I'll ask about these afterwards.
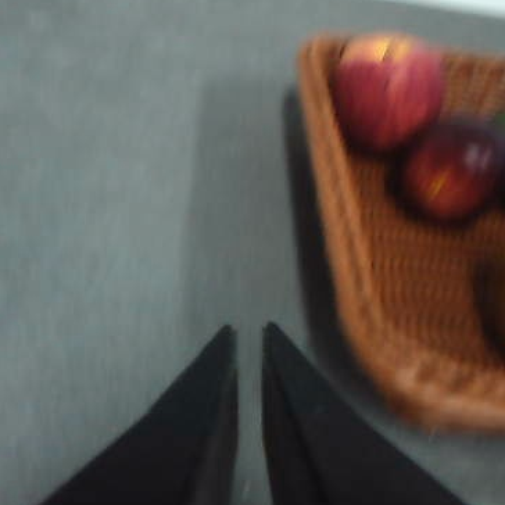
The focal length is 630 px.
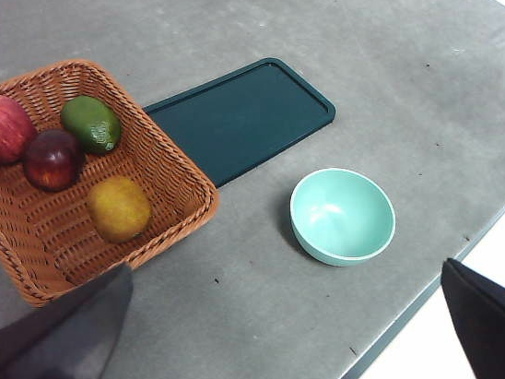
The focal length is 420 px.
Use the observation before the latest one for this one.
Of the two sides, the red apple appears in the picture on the right.
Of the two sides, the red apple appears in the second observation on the left.
